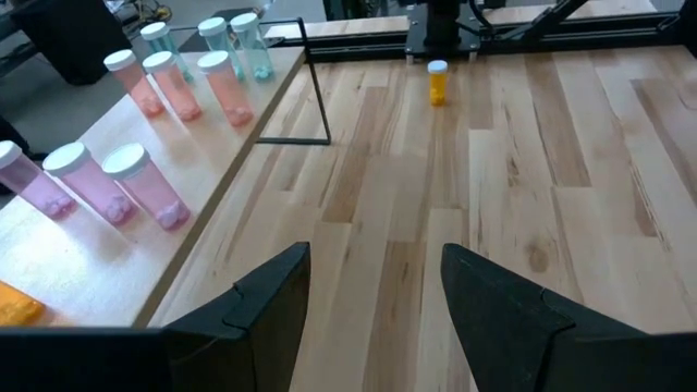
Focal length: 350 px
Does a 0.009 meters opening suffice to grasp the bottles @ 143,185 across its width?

nope

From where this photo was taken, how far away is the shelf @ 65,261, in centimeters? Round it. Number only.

24

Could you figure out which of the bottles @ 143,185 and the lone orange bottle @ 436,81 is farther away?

lone orange bottle

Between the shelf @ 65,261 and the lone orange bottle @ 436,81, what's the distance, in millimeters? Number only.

468

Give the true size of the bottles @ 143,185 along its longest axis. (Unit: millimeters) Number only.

63

